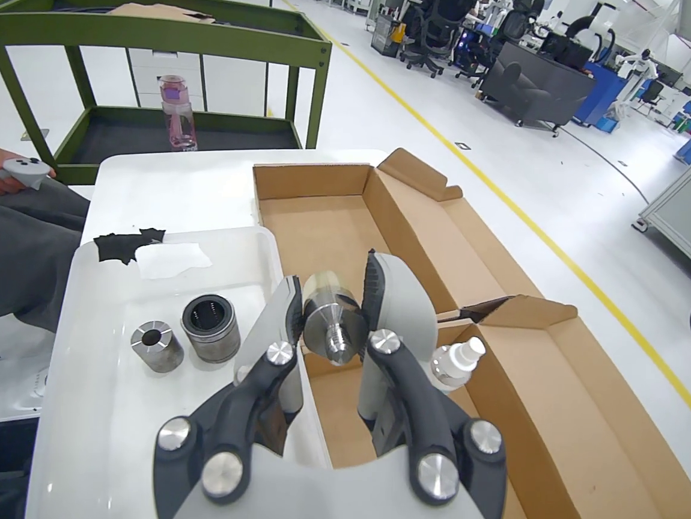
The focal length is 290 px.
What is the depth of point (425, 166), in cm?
57.2
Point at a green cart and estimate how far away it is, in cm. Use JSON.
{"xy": [149, 37], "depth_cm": 51.8}
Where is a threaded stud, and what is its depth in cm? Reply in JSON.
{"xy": [327, 324], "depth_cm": 10.9}
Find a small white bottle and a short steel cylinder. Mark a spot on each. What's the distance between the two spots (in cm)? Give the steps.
Small white bottle: pixel (457, 362), depth ≈ 25.4 cm
Short steel cylinder: pixel (156, 347), depth ≈ 28.2 cm
Gap in the image plane ≈ 28.9 cm
Depth gap = 28.2 - 25.4 = 2.8 cm
Distance = √(gap in the image plane² + depth gap²) = √(28.9² + 2.8²) = 29.0 cm
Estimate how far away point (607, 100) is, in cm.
366.2
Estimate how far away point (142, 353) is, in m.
0.277
